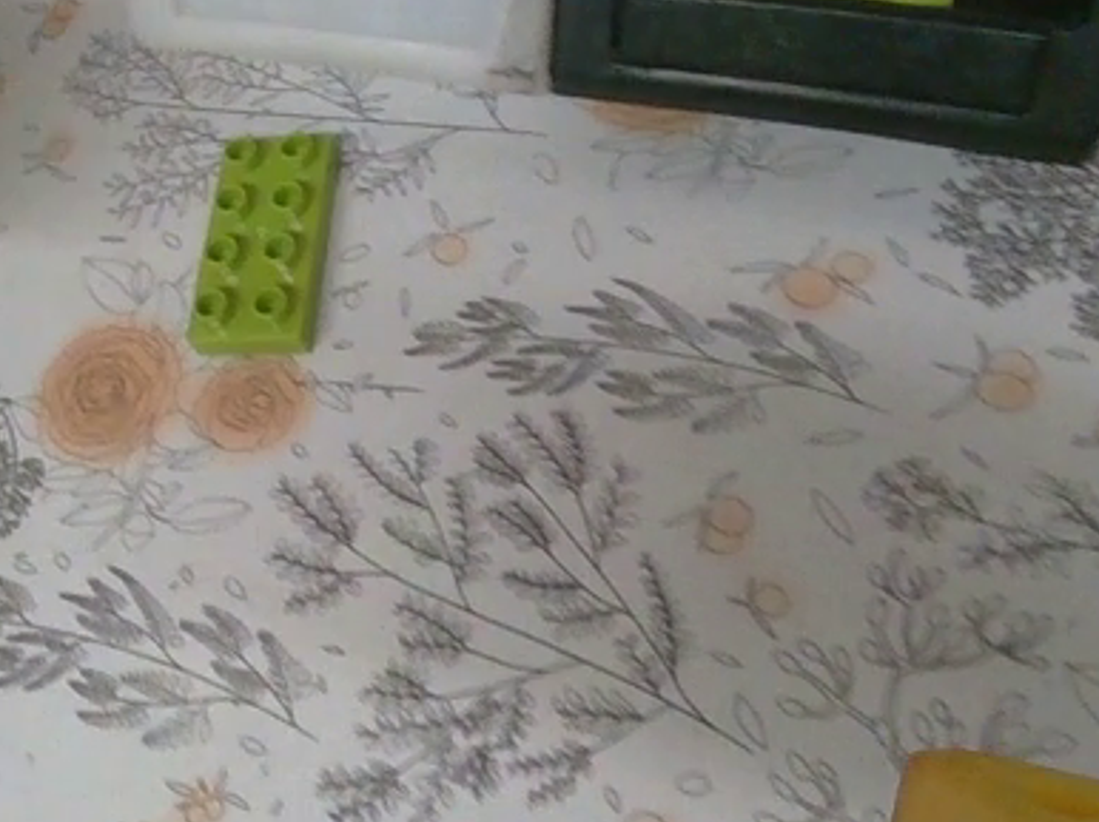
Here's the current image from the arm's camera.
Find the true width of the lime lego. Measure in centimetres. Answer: 3.3 cm
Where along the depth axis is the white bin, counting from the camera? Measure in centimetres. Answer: 28.5 cm
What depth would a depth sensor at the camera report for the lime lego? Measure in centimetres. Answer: 29.0 cm
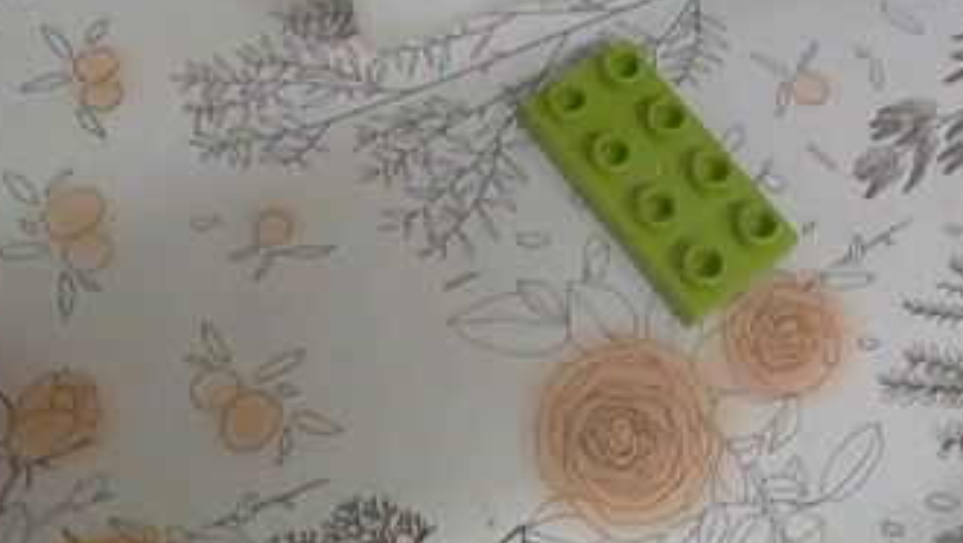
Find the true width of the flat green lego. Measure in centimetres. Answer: 3.3 cm
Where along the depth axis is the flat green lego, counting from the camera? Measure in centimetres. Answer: 25.6 cm
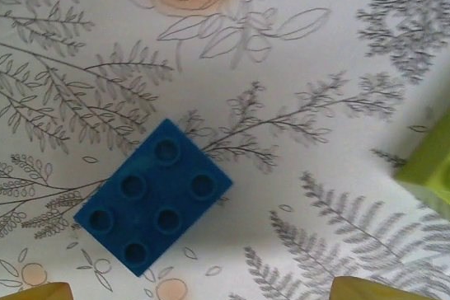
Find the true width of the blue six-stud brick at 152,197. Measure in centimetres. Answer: 3.0 cm
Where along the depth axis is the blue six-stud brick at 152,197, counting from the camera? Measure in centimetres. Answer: 10.5 cm
